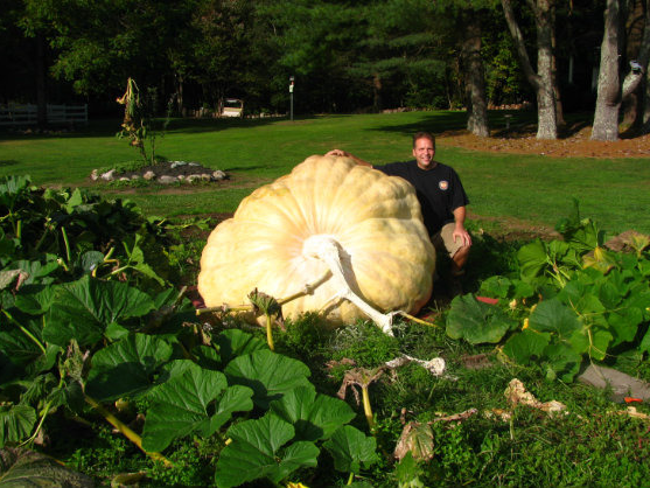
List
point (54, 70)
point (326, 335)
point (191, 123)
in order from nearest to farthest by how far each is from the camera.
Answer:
point (326, 335) < point (54, 70) < point (191, 123)

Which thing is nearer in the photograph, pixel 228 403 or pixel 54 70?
pixel 228 403

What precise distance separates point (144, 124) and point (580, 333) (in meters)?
9.98

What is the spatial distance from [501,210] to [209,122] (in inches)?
1174

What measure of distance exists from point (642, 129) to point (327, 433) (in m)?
18.4

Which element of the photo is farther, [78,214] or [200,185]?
[200,185]

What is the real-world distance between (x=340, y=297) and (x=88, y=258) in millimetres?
1372

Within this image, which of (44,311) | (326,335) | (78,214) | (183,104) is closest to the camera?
(44,311)

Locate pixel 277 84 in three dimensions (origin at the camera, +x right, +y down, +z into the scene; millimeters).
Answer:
(-3099, -10312, 41586)

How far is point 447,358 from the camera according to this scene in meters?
3.38

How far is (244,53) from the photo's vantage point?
1677 inches

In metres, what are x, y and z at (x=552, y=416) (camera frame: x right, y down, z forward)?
(0.98, 0.74, 2.78)

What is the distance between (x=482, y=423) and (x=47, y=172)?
12.3 metres

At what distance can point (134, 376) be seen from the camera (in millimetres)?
2371

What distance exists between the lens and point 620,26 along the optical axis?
1602 cm

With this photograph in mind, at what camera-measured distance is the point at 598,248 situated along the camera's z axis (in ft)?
13.1

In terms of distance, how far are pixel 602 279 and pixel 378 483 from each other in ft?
6.13

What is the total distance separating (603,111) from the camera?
1674 cm

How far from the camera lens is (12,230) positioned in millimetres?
4288

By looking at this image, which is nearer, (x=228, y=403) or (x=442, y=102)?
(x=228, y=403)

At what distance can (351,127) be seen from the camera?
85.8 feet

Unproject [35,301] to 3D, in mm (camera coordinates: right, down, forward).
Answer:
(-1211, 242, 2675)

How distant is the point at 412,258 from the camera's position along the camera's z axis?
152 inches
